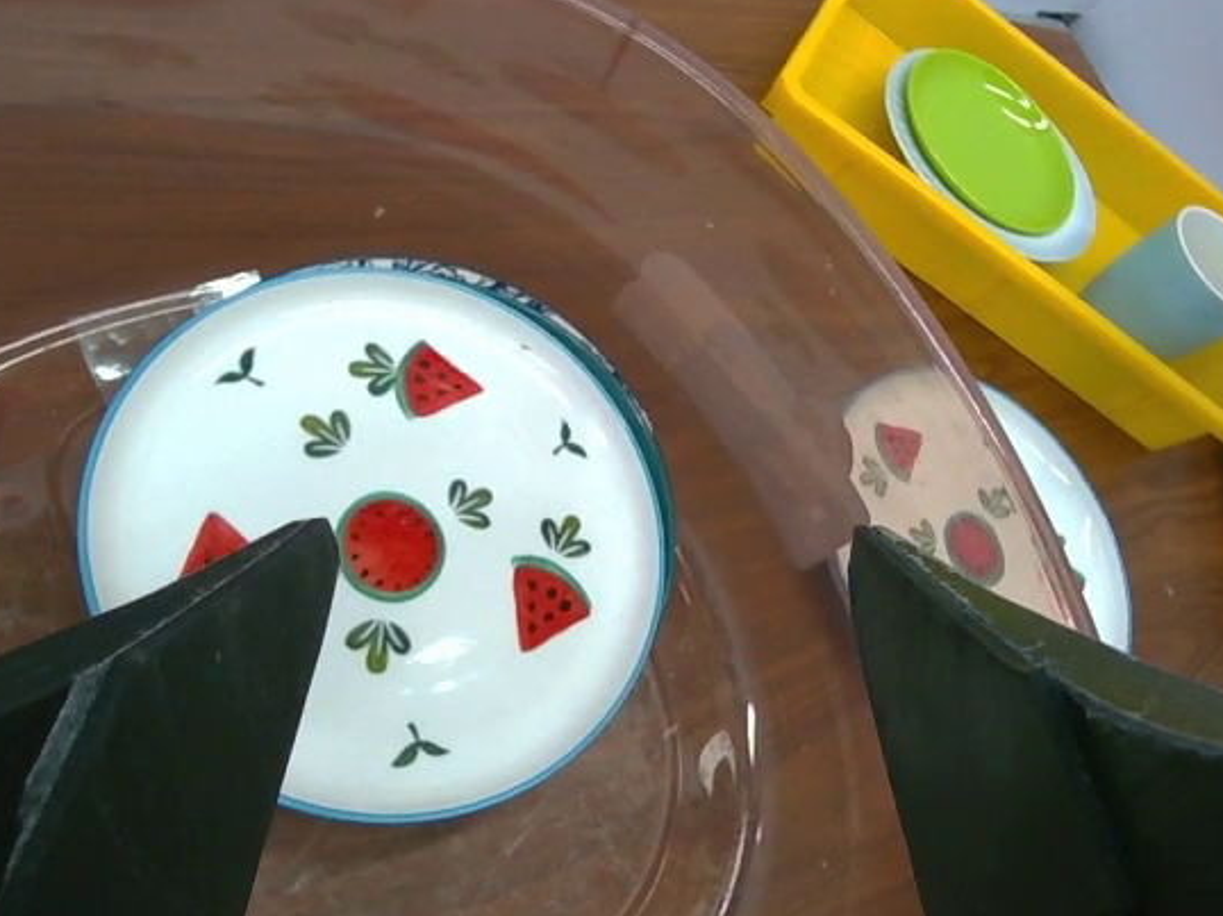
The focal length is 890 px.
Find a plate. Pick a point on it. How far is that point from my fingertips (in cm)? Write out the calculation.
Where the fingertips would meet: pixel (588, 544), depth ≈ 14.8 cm
Plate: pixel (392, 403), depth ≈ 34.7 cm
Ahead = object depth - fingertip depth = 34.7 - 14.8 = 19.9 cm
Right of the fingertips ≈ -8.8 cm
Down from the fingertips ≈ -2.2 cm
Total distance = √(ahead² + right² + down²) = √(19.9² + (-8.8)² + (-2.2)²) = 21.9 cm
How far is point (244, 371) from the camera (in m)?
0.321
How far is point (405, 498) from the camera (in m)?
0.332
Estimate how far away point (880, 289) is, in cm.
31.1
